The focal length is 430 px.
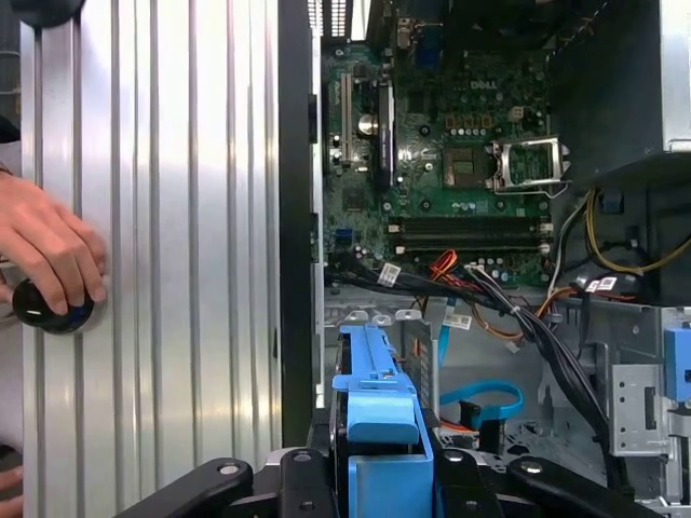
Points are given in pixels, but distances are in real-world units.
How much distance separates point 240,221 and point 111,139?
0.518 feet

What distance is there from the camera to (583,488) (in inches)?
3.89

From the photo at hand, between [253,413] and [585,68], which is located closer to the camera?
[585,68]

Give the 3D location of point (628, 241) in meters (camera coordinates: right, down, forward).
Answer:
(0.294, -0.023, 0.437)

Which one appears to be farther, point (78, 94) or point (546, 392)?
point (78, 94)

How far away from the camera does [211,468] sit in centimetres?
10.6

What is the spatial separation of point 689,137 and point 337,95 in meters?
0.29

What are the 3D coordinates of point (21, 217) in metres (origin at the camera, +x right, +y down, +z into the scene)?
(-0.286, -0.041, 0.377)

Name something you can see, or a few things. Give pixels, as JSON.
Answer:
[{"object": "blue cable", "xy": [481, 398]}]

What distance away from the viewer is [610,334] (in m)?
0.34

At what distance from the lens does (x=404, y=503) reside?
0.10m

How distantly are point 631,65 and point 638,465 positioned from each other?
0.963 ft

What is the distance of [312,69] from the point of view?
26.9 cm

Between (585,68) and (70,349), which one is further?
(70,349)

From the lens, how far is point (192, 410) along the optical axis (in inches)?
17.14

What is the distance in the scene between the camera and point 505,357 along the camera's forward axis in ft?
1.45

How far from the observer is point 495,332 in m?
0.42

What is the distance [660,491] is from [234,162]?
447 millimetres
